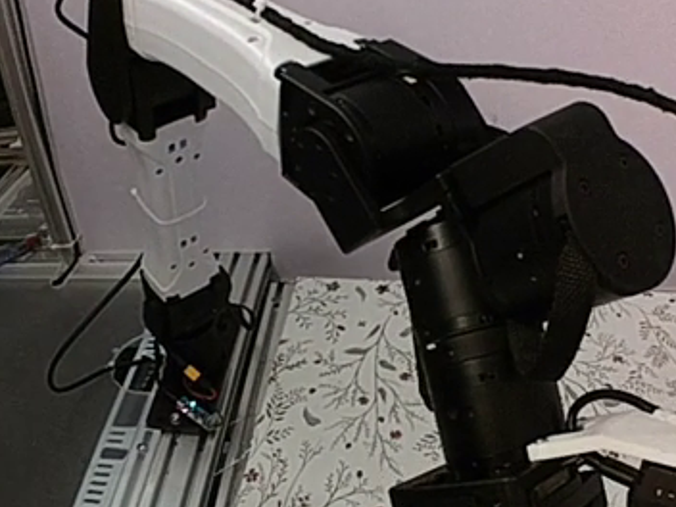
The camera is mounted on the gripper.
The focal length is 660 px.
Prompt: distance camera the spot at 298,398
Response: 0.685 m

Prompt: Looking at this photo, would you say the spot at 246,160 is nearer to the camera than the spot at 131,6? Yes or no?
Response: no

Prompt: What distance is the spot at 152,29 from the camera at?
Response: 0.374 m

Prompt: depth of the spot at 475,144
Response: 0.293 m

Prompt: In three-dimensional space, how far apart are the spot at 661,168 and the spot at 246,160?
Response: 0.533 m

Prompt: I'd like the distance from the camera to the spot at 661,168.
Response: 0.762 m

